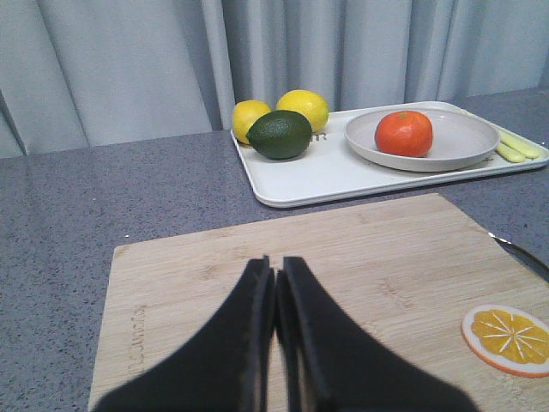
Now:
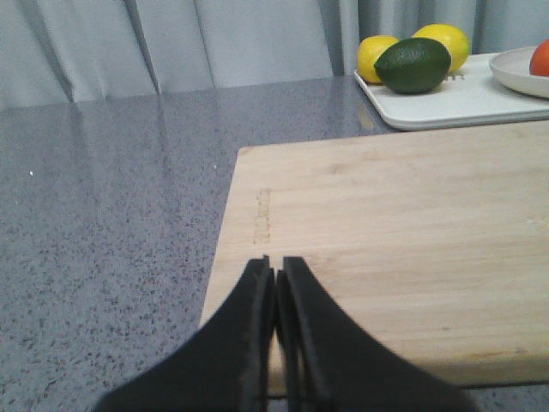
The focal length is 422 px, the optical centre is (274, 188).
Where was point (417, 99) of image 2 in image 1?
[285, 167]
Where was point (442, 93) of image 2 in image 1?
[306, 160]
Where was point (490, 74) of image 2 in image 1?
[347, 133]
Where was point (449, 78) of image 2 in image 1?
[314, 138]
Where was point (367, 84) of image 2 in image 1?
[242, 147]
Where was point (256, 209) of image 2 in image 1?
[130, 335]
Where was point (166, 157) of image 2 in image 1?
[36, 253]
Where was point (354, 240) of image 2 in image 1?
hidden
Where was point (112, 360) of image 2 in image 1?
out of view
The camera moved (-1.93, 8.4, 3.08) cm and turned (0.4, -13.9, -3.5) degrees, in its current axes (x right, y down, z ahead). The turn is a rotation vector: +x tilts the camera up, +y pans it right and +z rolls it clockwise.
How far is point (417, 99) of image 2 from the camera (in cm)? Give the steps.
Same point in image 1: (285, 167)
Lens distortion: small
With the camera's turn undone = (285, 167) rotated by (-0.4, 13.9, 3.5) degrees = (391, 173)
Disparity in y = 173 - 99 = 74 px
Pixels from centre = 173 - 188 = -15 px
Depth = (focal length · move down - pixels from centre · move ahead) / disparity = (422 · 8.4 - (-15) · 3.08) / 74 = (3544.8 - (-46.2)) / 74 = 3591 / 74 = 48.5 cm
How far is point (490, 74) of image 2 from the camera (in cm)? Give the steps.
Same point in image 1: (347, 133)
Lens distortion: small
With the camera's turn undone = (347, 133) rotated by (-0.4, 13.9, 3.5) degrees = (463, 140)
Disparity in y = 140 - 74 = 66 px
Pixels from centre = 140 - 188 = -48 px
Depth = (focal length · move down - pixels from centre · move ahead) / disparity = (422 · 8.4 - (-48) · 3.08) / 66 = (3544.8 - (-147.84)) / 66 = 3692.64 / 66 = 55.9 cm
